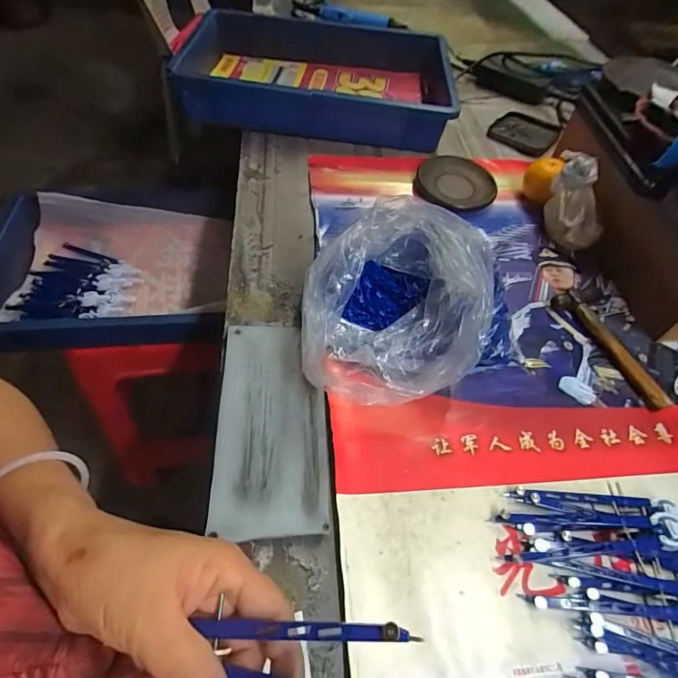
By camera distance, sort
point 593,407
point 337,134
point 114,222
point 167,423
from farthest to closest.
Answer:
point 167,423, point 114,222, point 337,134, point 593,407

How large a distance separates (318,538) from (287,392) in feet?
0.416

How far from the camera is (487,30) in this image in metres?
1.105

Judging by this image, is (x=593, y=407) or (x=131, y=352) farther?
(x=131, y=352)

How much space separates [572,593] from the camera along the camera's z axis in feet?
1.013

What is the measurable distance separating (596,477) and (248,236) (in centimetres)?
44.5

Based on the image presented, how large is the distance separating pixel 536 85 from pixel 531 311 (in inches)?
23.69

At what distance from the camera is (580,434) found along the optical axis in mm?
393

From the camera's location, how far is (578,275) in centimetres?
52.4

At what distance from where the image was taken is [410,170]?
2.098 ft

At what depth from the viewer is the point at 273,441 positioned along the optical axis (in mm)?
353

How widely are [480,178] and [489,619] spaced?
567 mm

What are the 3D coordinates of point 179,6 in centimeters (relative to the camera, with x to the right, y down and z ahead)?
(-72.2, -150.5, 187.7)

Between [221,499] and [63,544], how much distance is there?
0.125 metres

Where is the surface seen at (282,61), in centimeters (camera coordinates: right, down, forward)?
(-11.0, -53.6, 80.3)

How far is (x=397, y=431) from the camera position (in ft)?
1.246

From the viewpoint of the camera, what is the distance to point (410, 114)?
60.2 centimetres

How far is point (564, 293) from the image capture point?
481 mm

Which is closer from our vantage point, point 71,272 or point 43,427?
point 43,427

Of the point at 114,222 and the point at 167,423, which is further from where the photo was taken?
the point at 167,423

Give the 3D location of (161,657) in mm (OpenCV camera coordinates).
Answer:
(-78, 141, 183)

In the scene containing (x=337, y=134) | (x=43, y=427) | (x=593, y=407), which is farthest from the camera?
(x=337, y=134)

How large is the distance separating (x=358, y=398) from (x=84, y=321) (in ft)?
1.331
